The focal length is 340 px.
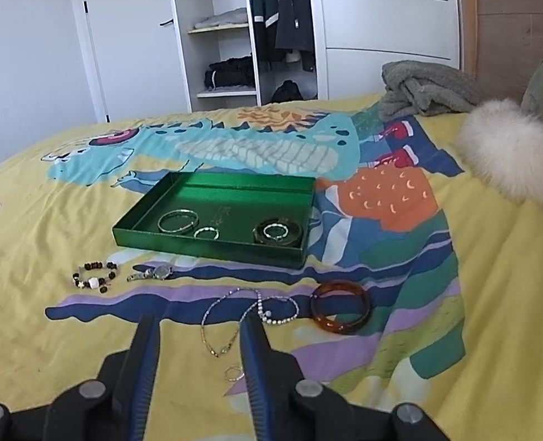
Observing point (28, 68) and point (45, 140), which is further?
point (28, 68)

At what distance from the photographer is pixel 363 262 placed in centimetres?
44.4

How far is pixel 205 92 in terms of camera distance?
72.98 inches

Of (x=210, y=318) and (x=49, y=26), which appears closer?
(x=210, y=318)

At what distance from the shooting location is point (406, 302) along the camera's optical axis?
35.2cm

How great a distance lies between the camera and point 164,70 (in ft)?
7.403

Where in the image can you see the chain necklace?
(221,332)

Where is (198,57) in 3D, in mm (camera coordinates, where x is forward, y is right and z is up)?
(1798, -383, 958)

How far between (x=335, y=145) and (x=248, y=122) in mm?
367

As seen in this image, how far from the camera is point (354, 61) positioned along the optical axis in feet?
4.920

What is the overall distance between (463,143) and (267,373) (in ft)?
1.891

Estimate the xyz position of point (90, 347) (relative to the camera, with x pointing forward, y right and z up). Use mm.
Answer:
(341, -208, -152)

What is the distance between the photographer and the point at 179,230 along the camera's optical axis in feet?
1.778

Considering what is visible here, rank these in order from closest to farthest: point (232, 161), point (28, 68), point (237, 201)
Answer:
point (237, 201) < point (232, 161) < point (28, 68)

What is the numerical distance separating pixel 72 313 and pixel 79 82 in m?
2.598

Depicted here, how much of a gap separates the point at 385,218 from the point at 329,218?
0.089m

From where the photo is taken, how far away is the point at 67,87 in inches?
84.98

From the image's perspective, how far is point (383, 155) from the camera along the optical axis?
2.384 feet
